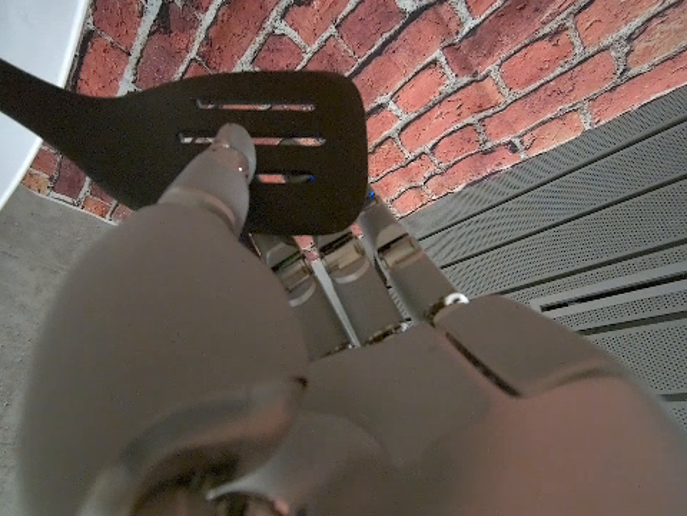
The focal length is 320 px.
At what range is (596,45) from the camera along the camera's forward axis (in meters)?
0.490

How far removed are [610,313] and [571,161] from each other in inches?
24.51

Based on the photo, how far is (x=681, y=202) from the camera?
1.248 meters

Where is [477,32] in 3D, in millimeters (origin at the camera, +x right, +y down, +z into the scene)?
(191, -301, 488)

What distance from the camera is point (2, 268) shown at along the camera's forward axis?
2.204ft

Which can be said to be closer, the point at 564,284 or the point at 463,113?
the point at 463,113

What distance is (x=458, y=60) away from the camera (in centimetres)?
52.3

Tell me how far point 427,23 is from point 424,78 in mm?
78

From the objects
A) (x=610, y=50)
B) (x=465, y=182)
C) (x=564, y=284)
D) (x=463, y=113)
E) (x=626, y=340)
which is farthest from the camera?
(x=564, y=284)

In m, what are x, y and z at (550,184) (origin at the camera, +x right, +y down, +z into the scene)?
(0.919, -0.302, 1.518)

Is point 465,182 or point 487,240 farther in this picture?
point 487,240

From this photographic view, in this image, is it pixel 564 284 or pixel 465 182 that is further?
pixel 564 284

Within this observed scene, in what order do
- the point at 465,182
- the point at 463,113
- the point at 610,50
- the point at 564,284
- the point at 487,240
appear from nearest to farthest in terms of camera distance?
the point at 610,50, the point at 463,113, the point at 465,182, the point at 564,284, the point at 487,240

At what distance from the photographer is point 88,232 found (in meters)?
0.828

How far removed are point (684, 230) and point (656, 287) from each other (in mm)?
206

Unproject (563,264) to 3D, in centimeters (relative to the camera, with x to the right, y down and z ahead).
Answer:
(90.6, 2.7, 140.5)

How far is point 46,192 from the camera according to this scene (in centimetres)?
78.9

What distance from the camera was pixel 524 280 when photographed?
1457 mm

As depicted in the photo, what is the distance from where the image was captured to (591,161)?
1.456 meters

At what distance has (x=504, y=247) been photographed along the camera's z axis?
1.545 meters

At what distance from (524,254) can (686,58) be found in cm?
107.4

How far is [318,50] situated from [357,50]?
0.203ft

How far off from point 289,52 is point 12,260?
0.783 metres
